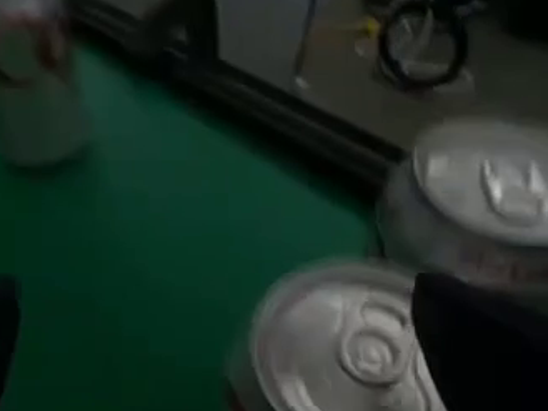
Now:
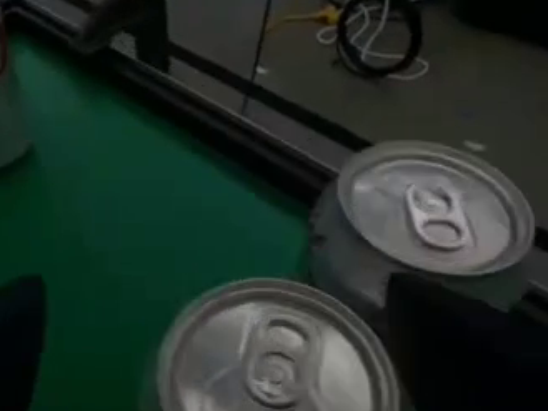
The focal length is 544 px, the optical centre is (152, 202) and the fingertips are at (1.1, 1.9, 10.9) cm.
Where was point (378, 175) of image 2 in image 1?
[453, 149]
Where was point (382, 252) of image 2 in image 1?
[460, 225]
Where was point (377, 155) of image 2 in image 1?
[450, 131]
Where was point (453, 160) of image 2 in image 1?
[531, 134]
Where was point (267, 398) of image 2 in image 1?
[364, 376]
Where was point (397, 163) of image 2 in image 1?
[472, 138]
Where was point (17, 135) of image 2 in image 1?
[76, 131]
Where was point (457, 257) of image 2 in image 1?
[537, 229]
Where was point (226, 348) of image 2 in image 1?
[320, 328]
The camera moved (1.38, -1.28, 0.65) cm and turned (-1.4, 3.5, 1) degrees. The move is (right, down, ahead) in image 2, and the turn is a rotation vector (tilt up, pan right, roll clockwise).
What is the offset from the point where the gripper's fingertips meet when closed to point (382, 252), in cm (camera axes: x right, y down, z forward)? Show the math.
Match in image 1: (460, 225)
Lens distortion: small
Without the rotation = (460, 225) rotated by (1.4, -3.5, -1) degrees = (418, 206)
Parallax in y = 206 - 252 = -46 px
Pixels from centre = 206 - 202 = 4 px
Depth = (focal length · move down - pixels from centre · move ahead) / parallax = (544 · (-1.28) - 4 · 0.65) / (-46) = (-696.32 - 2.6) / (-46) = -698.92 / (-46) = 15.2 cm
Right of the camera = (x - centre x) · depth / focal length = (382 - 152) · 15.2 / 544 = 6.4 cm
Down from the camera = (y - centre y) · depth / focal length = (252 - 202) · 15.2 / 544 = 1.4 cm
From the fingertips = (right, down, depth) - fingertips = (6.4, 1.4, 15.2) - (1.1, 1.9, 10.9) = (5.3, -0.5, 4.3) cm
Would the fingertips close on that exact spot? no
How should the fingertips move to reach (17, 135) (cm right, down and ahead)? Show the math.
Match in image 1: (76, 131)
Lens distortion: small
Without the rotation = (76, 131) rotated by (1.4, -3.5, -1) degrees = (40, 118)
Parallax in x = 40 - 17 = 23 px
Pixels from centre = 40 - 152 = -112 px
Depth = (focal length · move right - pixels from centre · move ahead) / parallax = (544 · 1.38 - (-112) · 0.65) / 23 = (750.72 - (-72.8)) / 23 = 823.52 / 23 = 35.8 cm
Right of the camera = (x - centre x) · depth / focal length = (17 - 152) · 35.8 / 544 = -8.9 cm
Down from the camera = (y - centre y) · depth / focal length = (135 - 202) · 35.8 / 544 = -4.4 cm
From the fingertips = (right, down, depth) - fingertips = (-8.9, -4.4, 35.8) - (1.1, 1.9, 10.9) = (-10.0, -6.3, 24.9) cm
Would the fingertips close on that exact spot? no
